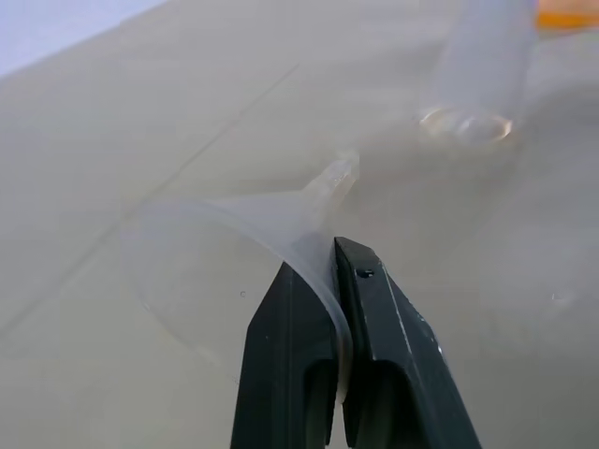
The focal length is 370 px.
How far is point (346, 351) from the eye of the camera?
0.208 ft

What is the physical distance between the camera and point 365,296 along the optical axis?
6.7 cm

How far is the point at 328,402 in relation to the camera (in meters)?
0.061

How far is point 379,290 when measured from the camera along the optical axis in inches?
2.70

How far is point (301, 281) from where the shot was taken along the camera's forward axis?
0.071 metres

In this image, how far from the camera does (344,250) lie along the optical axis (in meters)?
0.083

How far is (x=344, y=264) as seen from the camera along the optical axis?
78 mm

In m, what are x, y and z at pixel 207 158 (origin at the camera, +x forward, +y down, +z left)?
(0.318, -0.057, 0.077)

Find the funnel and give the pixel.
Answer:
(224, 253)

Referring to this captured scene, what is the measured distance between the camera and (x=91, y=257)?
0.797 feet
